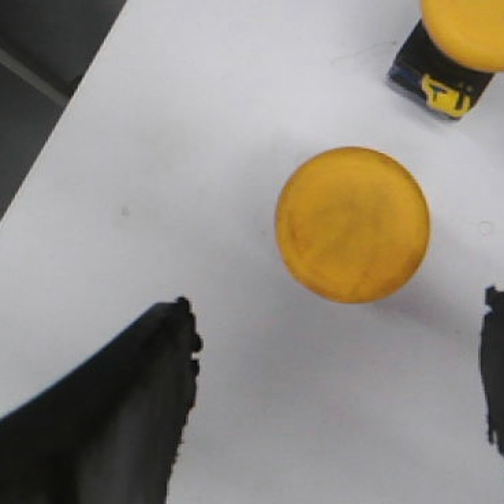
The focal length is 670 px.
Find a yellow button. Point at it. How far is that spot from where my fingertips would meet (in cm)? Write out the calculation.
Where the fingertips would meet: at (336, 382), depth ≈ 11.6 cm
Yellow button: at (351, 208), depth ≈ 16.3 cm
Forward = object depth - fingertip depth = 16.3 - 11.6 = 4.7 cm
Right of the fingertips ≈ 0.4 cm
Down from the fingertips ≈ -2.9 cm
Distance = √(forward² + right² + down²) = √(4.7² + 0.4² + (-2.9)²) = 5.5 cm
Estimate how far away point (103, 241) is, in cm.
23.4
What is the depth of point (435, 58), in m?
0.21
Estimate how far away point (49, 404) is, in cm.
7.8
